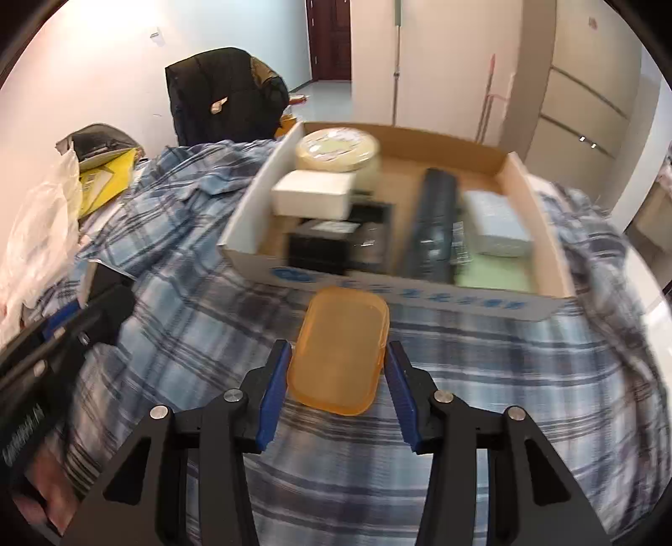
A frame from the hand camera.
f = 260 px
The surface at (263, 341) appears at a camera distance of 6.2 inches.
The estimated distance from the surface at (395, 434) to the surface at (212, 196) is 10.7 inches.
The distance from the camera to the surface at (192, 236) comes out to 8.6 inches.
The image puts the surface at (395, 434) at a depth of 4.8 inches.
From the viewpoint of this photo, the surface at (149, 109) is 43.2 inches away.
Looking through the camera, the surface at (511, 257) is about 7.0 inches away.
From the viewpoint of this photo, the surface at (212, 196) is 9.7 inches away.
